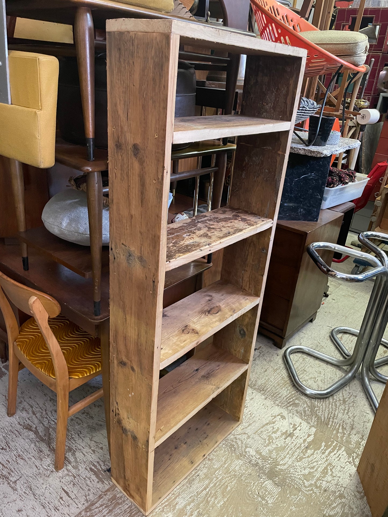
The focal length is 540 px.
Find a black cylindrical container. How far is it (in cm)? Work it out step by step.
Position in the image: (322, 131)
Edge pixels: (315, 145), (324, 117)
Size in the image = sqrt((324 - 315)**2 + (145 - 117)**2) = 29 px
Real size ~ 16.1 cm
Distance = focal length * real size / size in the image = 540 * 16.1 / 29 = 299.8 cm
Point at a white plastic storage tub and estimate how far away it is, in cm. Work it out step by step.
Position in the image: (344, 192)
Edge pixels: (321, 206), (368, 179)
Size in the image = sqrt((368 - 321)**2 + (206 - 179)**2) = 54 px
Real size ~ 35.1 cm
Distance = focal length * real size / size in the image = 540 * 35.1 / 54 = 351.0 cm
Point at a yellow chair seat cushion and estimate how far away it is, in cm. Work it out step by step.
Position in the image: (68, 343)
Edge pixels: (17, 336), (100, 359)
Size in the image = sqrt((100 - 17)**2 + (359 - 336)**2) = 86 px
Real size ~ 39.7 cm
Distance = focal length * real size / size in the image = 540 * 39.7 / 86 = 249.3 cm
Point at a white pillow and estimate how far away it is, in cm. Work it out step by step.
Position in the image: (72, 217)
Edge pixels: (46, 204), (108, 237)
Size in the image = sqrt((108 - 46)**2 + (237 - 204)**2) = 70 px
Real size ~ 30.9 cm
Distance = focal length * real size / size in the image = 540 * 30.9 / 70 = 238.4 cm
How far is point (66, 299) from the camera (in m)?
2.35
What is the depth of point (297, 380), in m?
3.08
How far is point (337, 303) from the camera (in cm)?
400.0
